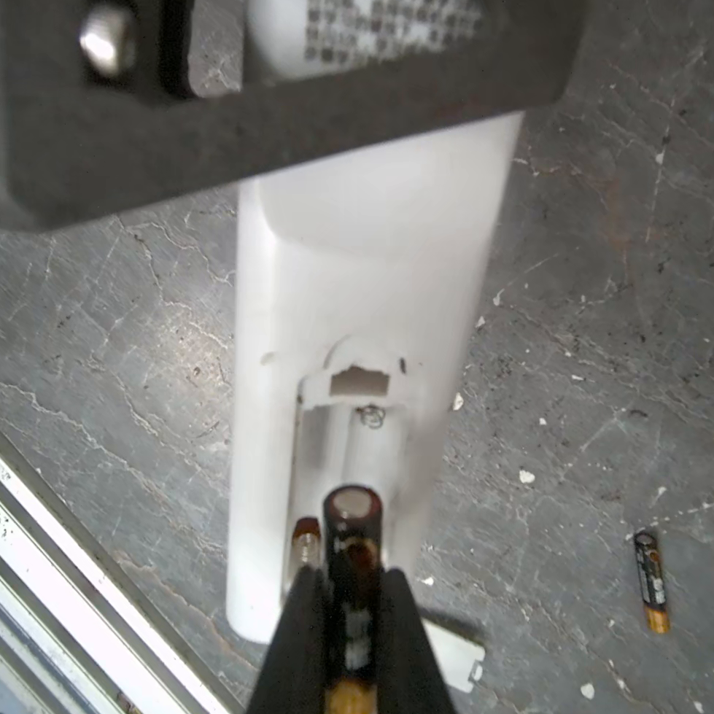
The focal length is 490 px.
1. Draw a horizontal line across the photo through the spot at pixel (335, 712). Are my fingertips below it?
No.
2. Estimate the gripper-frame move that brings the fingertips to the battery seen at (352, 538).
Right: 0 millimetres, up: 19 millimetres, back: 5 millimetres.
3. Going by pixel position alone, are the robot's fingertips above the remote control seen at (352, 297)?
No.
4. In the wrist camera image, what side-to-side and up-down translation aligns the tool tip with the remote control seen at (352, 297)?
Right: 0 millimetres, up: 50 millimetres.
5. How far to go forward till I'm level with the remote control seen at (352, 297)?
18 millimetres.
